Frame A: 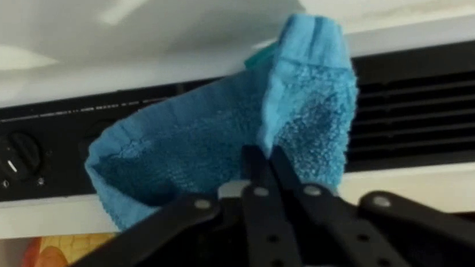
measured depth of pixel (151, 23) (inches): 7
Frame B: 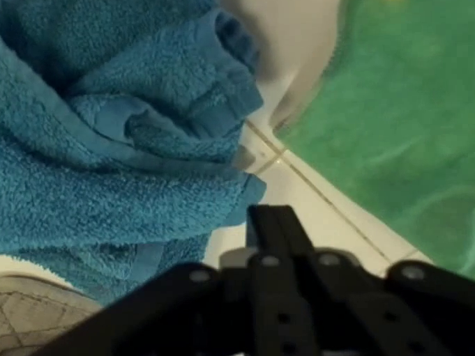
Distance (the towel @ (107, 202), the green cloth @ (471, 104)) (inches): 7
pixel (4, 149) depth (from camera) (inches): 8
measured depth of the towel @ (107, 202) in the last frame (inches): 8
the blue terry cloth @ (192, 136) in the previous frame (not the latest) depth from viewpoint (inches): 7
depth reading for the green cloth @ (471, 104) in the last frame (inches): 10
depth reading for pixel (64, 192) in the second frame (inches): 8
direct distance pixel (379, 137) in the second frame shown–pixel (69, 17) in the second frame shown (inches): 6
